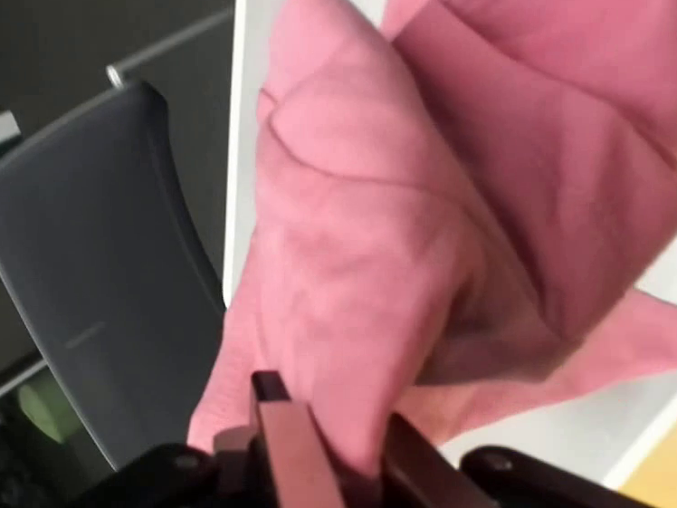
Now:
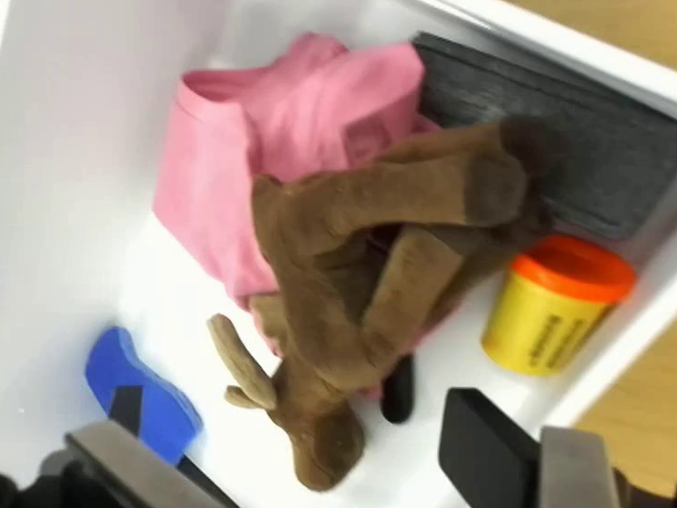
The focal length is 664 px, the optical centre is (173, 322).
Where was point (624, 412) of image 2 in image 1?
out of view
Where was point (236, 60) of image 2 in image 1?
out of view
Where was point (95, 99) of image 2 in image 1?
out of view
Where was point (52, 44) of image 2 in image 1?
out of view
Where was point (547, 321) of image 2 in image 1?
out of view
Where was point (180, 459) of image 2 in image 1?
hidden
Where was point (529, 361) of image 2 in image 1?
out of view
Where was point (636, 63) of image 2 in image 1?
out of view
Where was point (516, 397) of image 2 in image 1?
out of view
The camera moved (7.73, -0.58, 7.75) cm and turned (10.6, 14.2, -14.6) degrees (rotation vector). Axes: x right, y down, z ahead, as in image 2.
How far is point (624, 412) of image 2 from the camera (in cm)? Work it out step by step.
Match in image 1: out of view, so can't triangulate
Depth ≈ 32.1 cm
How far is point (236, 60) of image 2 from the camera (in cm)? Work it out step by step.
Match in image 1: out of view, so can't triangulate
Depth ≈ 41.2 cm
